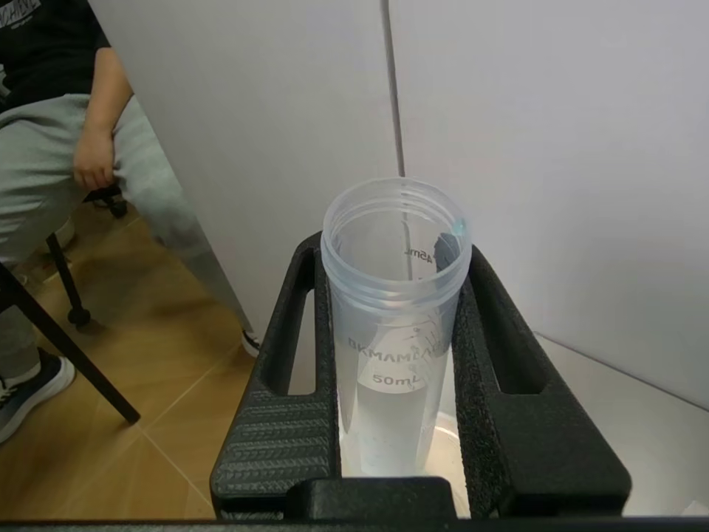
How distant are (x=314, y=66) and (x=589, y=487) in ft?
1.084

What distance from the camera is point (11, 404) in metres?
1.253

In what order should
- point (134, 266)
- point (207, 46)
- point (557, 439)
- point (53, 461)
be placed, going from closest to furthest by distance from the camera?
1. point (557, 439)
2. point (207, 46)
3. point (53, 461)
4. point (134, 266)

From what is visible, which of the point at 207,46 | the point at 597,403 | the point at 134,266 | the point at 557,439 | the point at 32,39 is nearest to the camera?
the point at 557,439

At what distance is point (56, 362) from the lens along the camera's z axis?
135.0cm

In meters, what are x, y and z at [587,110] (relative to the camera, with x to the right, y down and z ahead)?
(0.112, -0.075, 0.228)

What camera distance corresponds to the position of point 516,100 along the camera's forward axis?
249 mm

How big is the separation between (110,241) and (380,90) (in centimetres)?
182.4

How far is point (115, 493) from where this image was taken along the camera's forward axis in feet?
3.660

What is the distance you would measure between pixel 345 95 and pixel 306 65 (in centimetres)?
3.9

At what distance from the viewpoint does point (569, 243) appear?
286mm

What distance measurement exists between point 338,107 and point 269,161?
0.497ft

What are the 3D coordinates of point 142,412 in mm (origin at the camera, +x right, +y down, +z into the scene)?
(-565, 392, 1264)

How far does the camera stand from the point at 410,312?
0.337ft

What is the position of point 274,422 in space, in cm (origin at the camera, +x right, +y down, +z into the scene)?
(-1.3, 2.5, 7.5)

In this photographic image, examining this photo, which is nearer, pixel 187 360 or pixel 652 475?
pixel 652 475

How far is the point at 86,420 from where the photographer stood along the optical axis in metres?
1.278

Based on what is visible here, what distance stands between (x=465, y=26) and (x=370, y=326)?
198 millimetres

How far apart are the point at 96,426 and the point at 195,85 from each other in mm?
1119

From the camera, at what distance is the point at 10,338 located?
119.3 centimetres

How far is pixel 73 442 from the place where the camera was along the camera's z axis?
1236mm

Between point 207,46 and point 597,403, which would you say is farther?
point 207,46

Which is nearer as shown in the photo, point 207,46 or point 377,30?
point 377,30
